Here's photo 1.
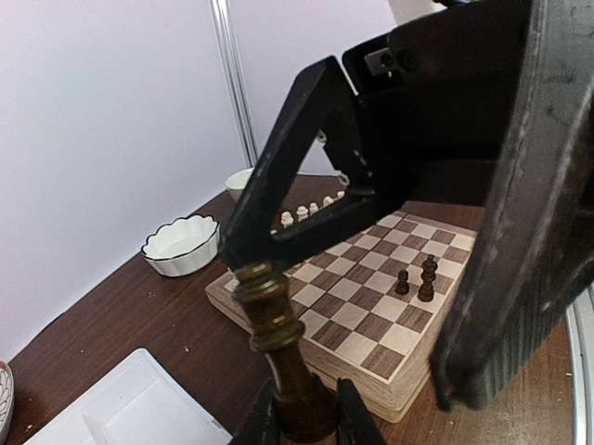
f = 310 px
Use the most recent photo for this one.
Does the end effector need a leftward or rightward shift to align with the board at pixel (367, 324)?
For the board at pixel (367, 324), it's right.
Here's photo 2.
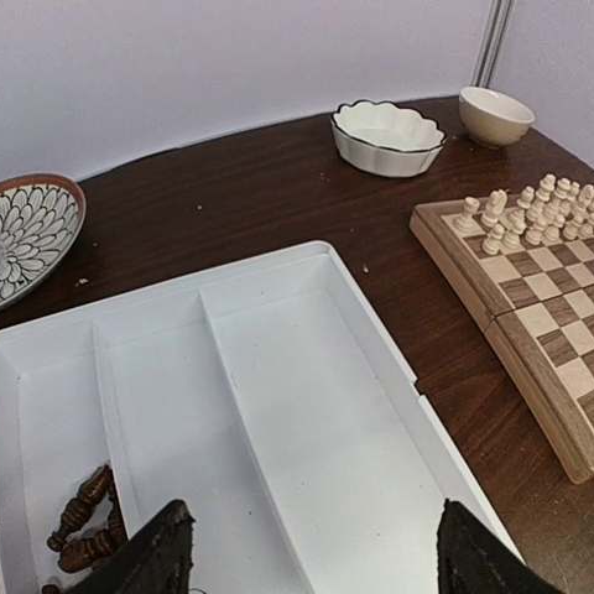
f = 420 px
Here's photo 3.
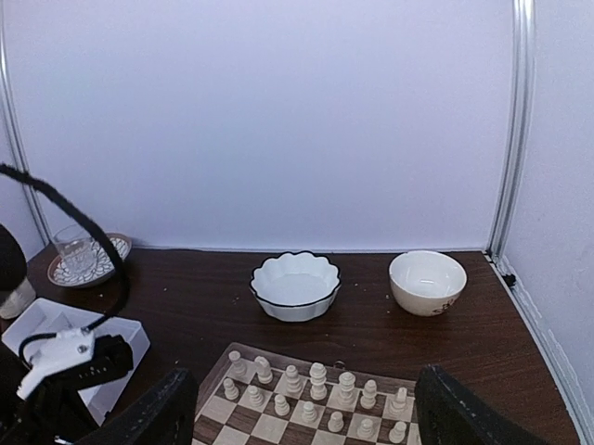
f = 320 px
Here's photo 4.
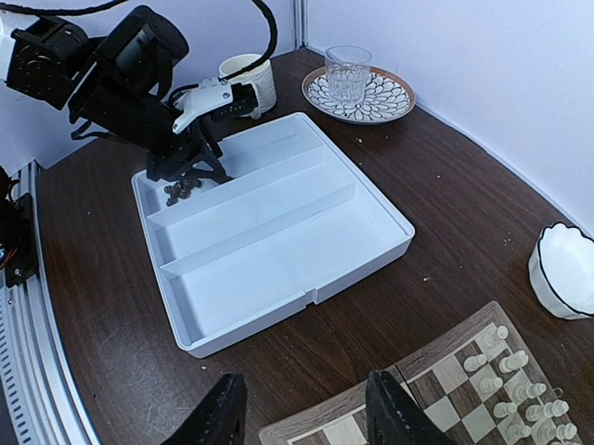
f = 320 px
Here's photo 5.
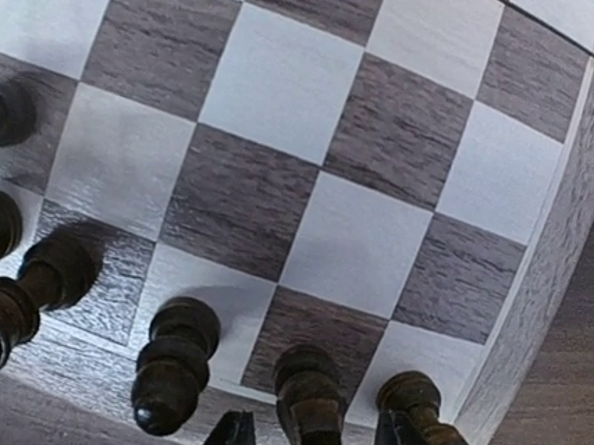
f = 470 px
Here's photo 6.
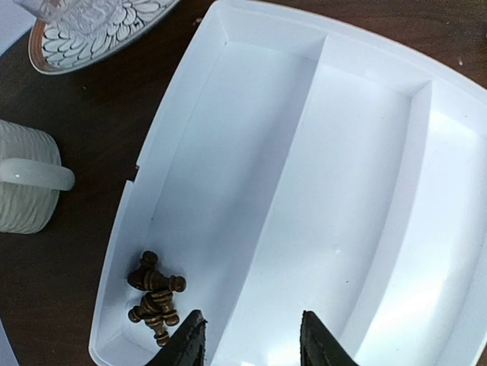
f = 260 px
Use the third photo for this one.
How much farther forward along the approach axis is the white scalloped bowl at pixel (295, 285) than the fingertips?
Around 37 cm to go.
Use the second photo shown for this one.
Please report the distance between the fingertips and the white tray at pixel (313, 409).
That's about 18 cm.
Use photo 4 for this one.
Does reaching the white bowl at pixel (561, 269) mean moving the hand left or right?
Right, I think.
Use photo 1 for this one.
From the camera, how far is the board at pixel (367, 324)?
Approximately 30 cm.
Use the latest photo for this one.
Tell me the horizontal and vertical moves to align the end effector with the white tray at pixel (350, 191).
That's 7 cm to the right and 2 cm up.
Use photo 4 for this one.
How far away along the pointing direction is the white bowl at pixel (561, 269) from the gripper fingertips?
The white bowl at pixel (561, 269): 22 cm.
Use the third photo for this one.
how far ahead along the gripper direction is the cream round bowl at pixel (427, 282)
The cream round bowl at pixel (427, 282): 33 cm.
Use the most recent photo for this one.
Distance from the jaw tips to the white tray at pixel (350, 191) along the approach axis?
About 9 cm.
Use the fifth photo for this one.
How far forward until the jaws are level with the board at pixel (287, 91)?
Roughly 4 cm ahead of the tips.
